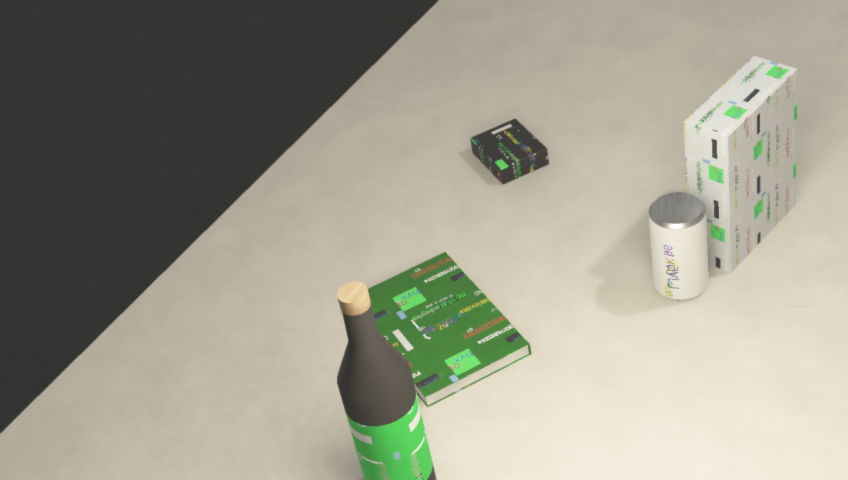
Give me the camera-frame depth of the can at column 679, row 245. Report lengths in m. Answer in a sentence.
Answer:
The distance between the lens and the can at column 679, row 245 is 1.65 m.
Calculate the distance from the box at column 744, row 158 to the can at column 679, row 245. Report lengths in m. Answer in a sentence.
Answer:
A string stretched from the box at column 744, row 158 to the can at column 679, row 245 would measure 0.13 m.
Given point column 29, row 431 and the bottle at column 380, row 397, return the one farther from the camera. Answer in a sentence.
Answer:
As for point column 29, row 431 and the bottle at column 380, row 397, the farther away is point column 29, row 431.
